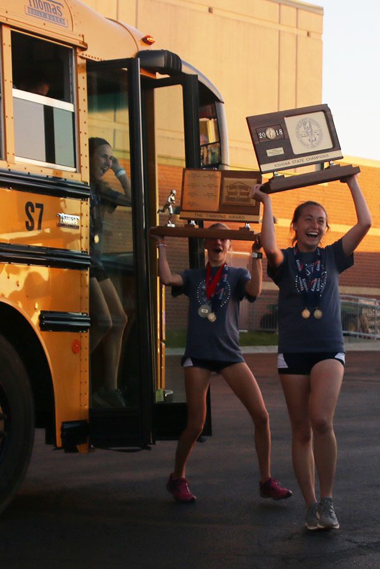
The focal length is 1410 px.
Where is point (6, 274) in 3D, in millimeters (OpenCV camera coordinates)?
(-1001, -57, 7719)

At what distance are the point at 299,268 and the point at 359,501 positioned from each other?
172 cm

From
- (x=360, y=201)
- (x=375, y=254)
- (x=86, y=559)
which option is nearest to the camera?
(x=86, y=559)

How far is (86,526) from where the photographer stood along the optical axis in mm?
7929

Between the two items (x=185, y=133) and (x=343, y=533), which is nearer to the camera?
(x=343, y=533)

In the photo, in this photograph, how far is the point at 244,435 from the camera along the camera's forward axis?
14053 mm

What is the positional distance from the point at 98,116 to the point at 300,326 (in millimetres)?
1930

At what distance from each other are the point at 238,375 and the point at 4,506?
6.35 feet

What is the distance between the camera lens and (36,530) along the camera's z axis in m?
7.70

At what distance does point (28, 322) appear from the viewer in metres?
7.91

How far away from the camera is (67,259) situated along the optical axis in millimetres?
8275

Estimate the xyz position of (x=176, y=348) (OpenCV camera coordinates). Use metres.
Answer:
(-0.10, 0.45, 9.96)

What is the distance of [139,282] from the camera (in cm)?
885

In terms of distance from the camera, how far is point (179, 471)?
9104 millimetres

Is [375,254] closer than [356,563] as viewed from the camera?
No

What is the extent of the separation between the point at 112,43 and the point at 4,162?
1.59 meters

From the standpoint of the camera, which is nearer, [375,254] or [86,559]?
[86,559]

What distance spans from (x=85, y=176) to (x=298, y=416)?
1.94 m

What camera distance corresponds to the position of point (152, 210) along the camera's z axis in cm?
947

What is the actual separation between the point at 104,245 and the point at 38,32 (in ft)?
4.72

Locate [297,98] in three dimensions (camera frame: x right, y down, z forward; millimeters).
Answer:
(4067, -7067, 53579)

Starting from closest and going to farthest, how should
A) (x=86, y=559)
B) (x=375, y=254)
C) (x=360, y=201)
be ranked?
(x=86, y=559) < (x=360, y=201) < (x=375, y=254)

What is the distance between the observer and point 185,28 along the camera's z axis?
48.7 m
